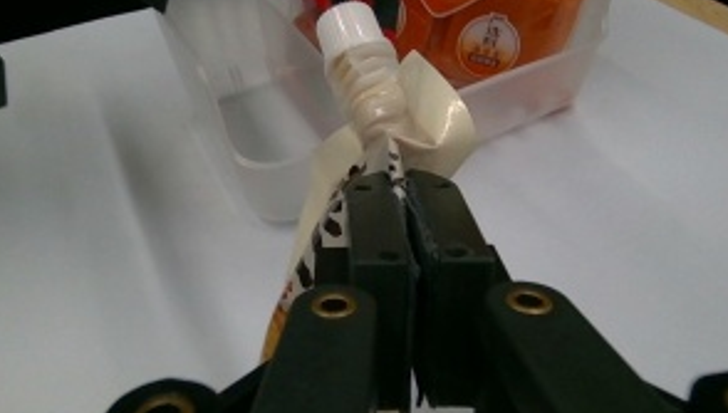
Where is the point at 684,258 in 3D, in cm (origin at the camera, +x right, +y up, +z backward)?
(15.0, -2.4, -25.6)

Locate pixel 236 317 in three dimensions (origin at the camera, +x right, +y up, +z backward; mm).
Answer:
(-57, -49, -240)

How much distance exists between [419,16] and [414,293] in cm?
25.7

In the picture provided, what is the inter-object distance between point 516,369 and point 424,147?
3.42 inches

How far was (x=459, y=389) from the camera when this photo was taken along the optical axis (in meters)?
0.083

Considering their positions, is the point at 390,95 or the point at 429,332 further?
the point at 390,95

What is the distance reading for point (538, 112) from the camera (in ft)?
1.039

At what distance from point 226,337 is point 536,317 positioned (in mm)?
188

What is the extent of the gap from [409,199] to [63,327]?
0.658 ft

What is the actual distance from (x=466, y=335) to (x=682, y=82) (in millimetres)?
344

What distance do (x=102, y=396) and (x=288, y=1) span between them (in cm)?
24.1

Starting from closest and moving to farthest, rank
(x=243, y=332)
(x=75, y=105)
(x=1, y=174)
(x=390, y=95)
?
(x=390, y=95)
(x=243, y=332)
(x=1, y=174)
(x=75, y=105)

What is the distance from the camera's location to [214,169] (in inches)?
11.96

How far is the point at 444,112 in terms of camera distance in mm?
143

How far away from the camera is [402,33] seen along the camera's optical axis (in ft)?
1.028

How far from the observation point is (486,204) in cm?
28.2

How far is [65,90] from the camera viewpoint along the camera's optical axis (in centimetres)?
35.7

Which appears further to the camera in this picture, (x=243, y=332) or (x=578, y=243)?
(x=578, y=243)

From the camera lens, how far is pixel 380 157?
0.458 feet

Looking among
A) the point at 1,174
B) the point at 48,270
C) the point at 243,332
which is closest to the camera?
the point at 243,332

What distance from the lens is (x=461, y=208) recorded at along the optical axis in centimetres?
9.5

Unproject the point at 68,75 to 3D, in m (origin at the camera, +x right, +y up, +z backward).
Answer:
(-0.209, 0.093, -0.369)

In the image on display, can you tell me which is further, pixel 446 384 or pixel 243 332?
pixel 243 332
